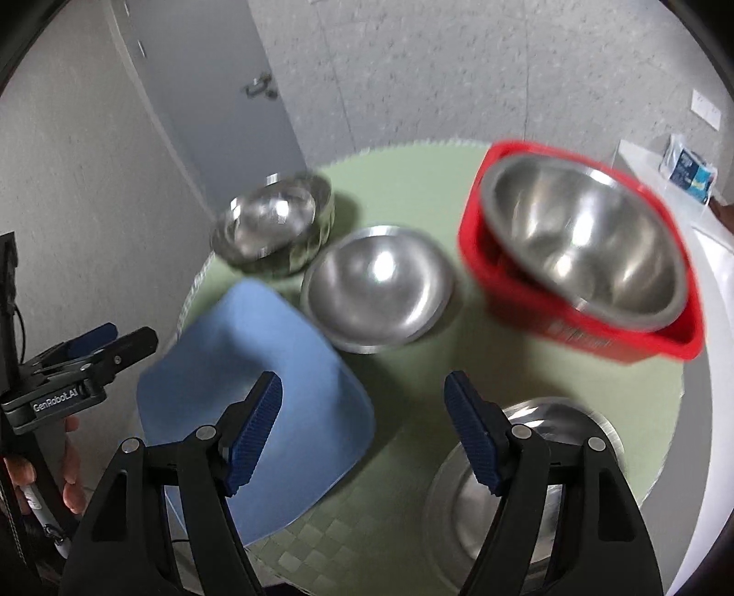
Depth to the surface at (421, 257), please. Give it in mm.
228 millimetres.
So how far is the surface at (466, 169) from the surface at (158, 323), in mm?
1787 millimetres.
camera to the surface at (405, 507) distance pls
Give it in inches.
6.2 inches.
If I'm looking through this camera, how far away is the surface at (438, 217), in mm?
303 millimetres.
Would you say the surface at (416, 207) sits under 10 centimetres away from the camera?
No.
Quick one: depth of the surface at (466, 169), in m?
0.347 metres.
